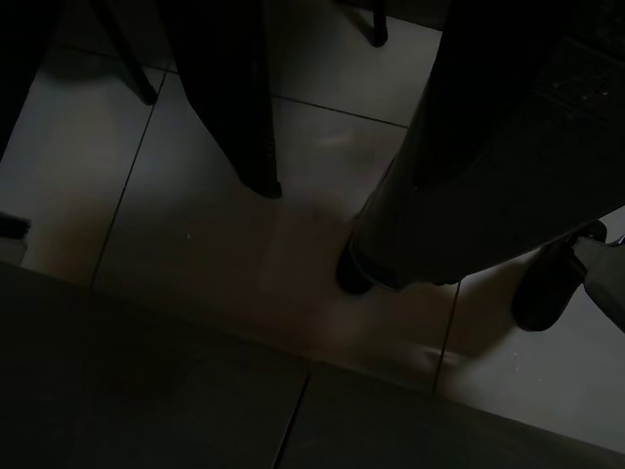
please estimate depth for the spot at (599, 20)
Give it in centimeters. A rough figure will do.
8 cm.
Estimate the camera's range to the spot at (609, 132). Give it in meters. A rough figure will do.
0.11 m.
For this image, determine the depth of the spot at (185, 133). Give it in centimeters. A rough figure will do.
64 cm.
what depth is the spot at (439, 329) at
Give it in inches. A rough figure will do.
23 in.
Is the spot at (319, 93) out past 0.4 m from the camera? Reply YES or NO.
YES.
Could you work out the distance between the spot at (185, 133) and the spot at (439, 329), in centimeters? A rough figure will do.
51 cm.
